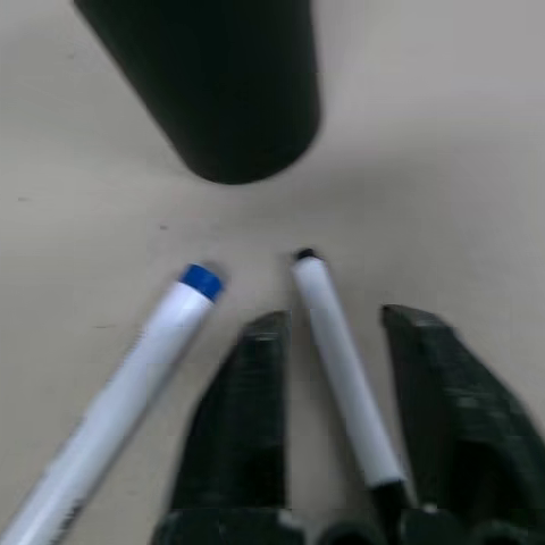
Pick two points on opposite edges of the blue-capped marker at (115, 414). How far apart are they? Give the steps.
True span: about 1.5 cm
Edges: (93, 399), (135, 427)
Span in pixels = sqrt((135 - 93)^2 + (427 - 399)^2) = 50 px
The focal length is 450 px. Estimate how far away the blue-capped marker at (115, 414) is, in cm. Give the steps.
Distance = focal length * true span / span in pixels = 450 * 1.5 / 50 = 13.5 cm
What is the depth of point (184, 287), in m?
0.136
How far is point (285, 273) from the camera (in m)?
0.143
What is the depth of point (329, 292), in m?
0.130
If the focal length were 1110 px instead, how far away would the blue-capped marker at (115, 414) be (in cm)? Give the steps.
Distance = focal length * true span / span in pixels = 1110 * 1.5 / 50 = 33.3 cm
